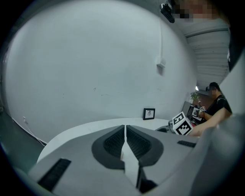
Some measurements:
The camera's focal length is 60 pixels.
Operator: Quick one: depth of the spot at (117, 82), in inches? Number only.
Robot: 16.2
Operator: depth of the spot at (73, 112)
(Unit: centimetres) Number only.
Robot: 36.0
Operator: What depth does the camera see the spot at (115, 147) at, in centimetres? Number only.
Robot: 7.3
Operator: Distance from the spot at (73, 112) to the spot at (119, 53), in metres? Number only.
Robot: 0.570
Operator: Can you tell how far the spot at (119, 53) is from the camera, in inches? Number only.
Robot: 14.1
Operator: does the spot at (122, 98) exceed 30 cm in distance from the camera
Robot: yes
